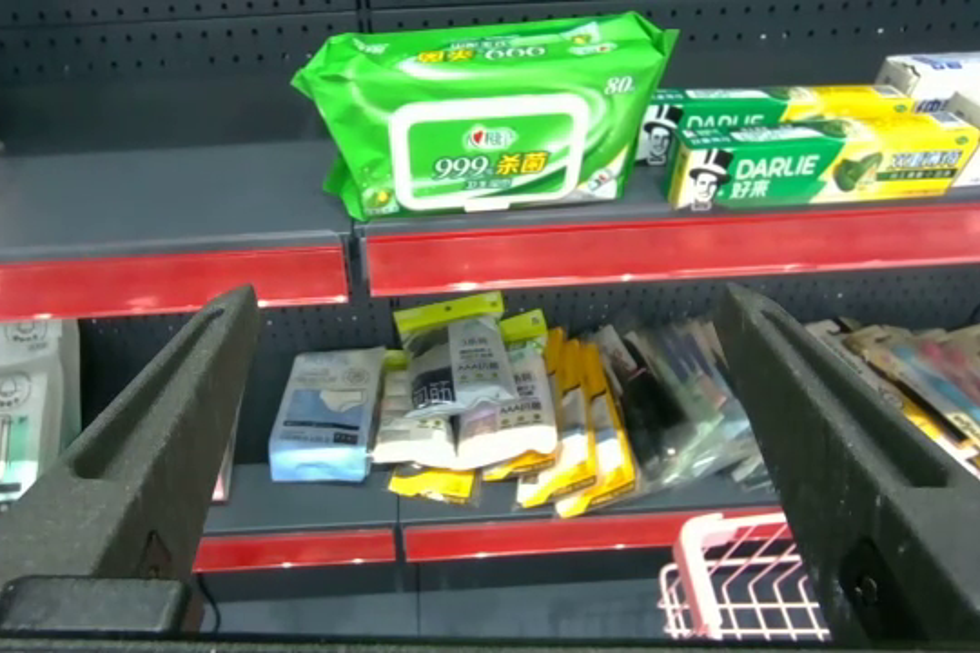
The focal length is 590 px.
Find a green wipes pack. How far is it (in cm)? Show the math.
Pixel: (476, 109)
Endpoints: (329, 129), (645, 105)
Apparent span = √((645 − 329)² + (129 − 105)²) = 317 px
Actual span ≈ 19.1 cm
Distance = focal length × actual span ÷ apparent span = 590 × 19.1 ÷ 317 = 35.5 cm
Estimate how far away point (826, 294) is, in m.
0.875
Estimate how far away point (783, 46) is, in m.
0.610
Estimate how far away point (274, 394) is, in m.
0.828
